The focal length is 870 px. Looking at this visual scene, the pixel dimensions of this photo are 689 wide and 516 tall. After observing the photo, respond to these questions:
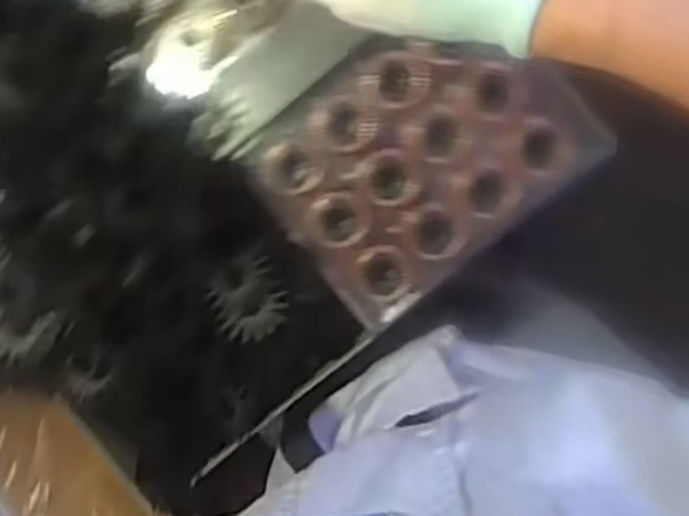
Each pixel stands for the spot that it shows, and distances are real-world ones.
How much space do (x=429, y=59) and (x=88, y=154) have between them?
0.751ft

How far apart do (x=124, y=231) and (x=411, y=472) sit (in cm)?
24.7

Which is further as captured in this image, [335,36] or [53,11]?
[335,36]

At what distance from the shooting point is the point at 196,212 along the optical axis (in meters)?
0.560

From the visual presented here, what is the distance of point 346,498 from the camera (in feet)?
1.363

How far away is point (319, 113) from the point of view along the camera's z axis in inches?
23.08

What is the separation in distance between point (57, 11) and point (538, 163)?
0.328m

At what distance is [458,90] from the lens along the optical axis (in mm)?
572

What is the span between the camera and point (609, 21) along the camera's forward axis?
14.09 inches

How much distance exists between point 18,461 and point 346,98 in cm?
34.9

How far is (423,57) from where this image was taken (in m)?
0.572

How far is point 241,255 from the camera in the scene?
1.951 feet

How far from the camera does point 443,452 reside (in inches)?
16.91

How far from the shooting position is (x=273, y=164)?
23.26 inches

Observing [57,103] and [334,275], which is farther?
[334,275]

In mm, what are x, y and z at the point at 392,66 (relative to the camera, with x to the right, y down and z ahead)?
(32, -129, 576)

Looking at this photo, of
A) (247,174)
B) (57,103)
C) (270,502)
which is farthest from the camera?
(247,174)

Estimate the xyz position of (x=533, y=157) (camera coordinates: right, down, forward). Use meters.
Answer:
(0.127, -0.068, 0.583)

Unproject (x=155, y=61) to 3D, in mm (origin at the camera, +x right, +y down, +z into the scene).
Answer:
(-123, -128, 552)

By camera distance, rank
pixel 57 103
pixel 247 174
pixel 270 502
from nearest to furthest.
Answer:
1. pixel 270 502
2. pixel 57 103
3. pixel 247 174

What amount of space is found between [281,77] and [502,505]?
337mm

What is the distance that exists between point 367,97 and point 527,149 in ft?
0.369

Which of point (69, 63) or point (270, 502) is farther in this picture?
point (69, 63)
